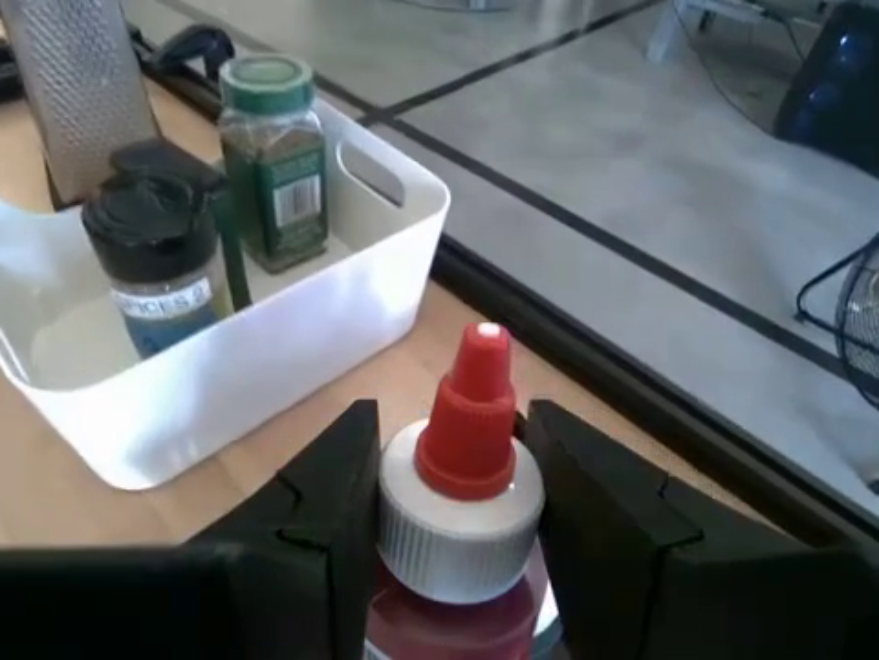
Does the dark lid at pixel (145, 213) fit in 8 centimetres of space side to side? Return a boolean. True
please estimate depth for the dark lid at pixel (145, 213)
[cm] About 21.0 centimetres.
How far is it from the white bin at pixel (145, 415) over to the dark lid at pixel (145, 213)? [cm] About 7.3 centimetres.
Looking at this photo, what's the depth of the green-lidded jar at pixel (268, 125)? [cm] About 29.2 centimetres.
